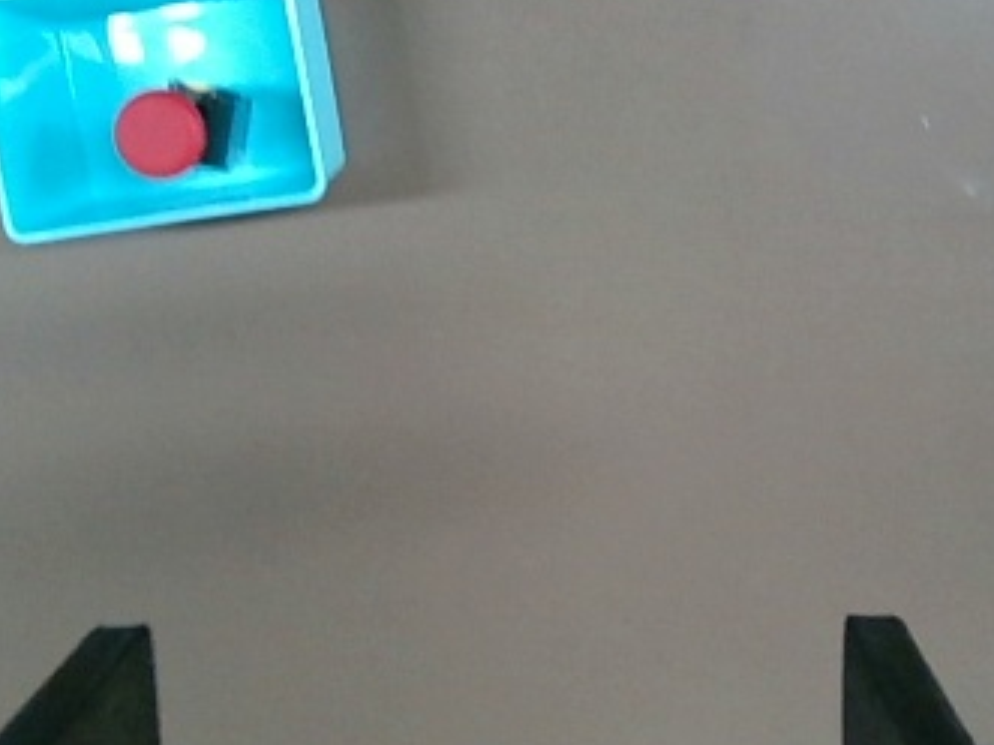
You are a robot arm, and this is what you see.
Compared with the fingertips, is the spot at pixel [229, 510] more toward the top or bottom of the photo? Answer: top
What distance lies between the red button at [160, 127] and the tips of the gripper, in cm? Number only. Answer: 37.7
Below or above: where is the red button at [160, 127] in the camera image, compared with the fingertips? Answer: above
